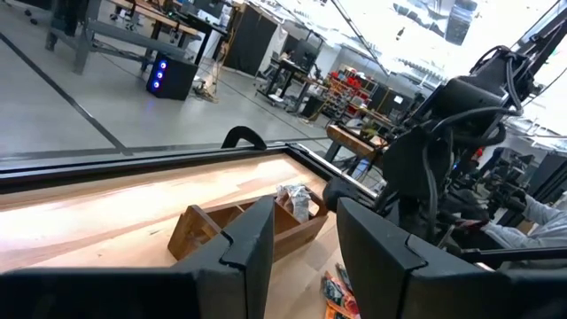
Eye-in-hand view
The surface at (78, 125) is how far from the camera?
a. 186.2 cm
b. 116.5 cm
a. 186.2 cm
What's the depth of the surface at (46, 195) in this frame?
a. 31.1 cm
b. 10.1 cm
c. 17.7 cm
a. 31.1 cm
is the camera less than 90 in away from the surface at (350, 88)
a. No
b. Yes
a. No
